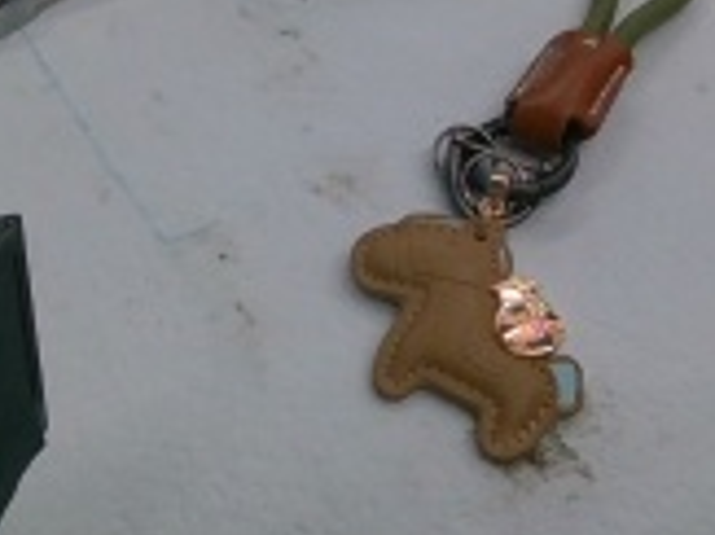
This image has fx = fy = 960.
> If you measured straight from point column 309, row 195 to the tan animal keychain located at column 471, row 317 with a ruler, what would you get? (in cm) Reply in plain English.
It comes to 5.0cm.
